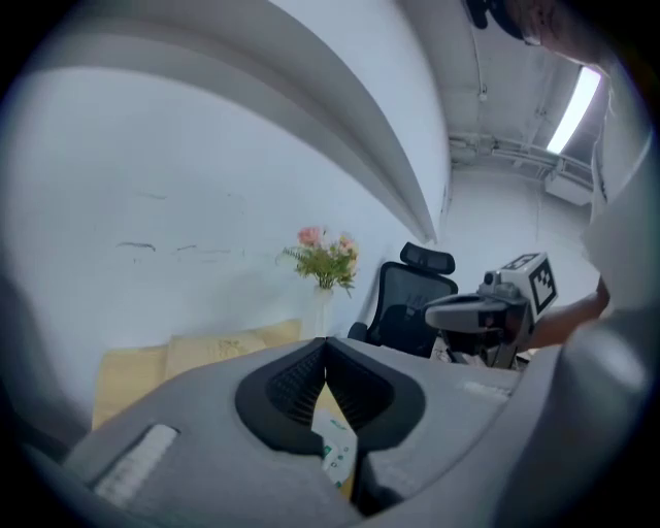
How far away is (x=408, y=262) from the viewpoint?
0.93 metres

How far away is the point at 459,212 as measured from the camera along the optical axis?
2283 mm

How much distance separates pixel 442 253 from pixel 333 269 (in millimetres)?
938

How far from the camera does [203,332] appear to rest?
0.32 meters

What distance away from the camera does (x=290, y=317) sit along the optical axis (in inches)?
21.48

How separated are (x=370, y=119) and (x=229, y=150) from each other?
0.44 metres

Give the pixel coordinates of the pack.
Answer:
[338,451]

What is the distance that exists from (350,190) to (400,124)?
33.4cm

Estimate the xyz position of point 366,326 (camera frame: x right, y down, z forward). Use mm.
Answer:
(212, 356, 793)

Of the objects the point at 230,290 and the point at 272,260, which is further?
the point at 272,260

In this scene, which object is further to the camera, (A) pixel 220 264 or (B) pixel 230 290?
(B) pixel 230 290

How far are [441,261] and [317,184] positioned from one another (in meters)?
0.90

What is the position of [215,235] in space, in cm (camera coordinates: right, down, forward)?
(-25.4, -5.7, 30.5)

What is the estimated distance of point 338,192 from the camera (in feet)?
1.81

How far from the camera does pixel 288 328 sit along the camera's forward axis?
0.50 m

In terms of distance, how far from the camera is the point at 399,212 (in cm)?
106.3

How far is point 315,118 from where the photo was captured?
38.2 centimetres

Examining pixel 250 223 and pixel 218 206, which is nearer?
pixel 218 206
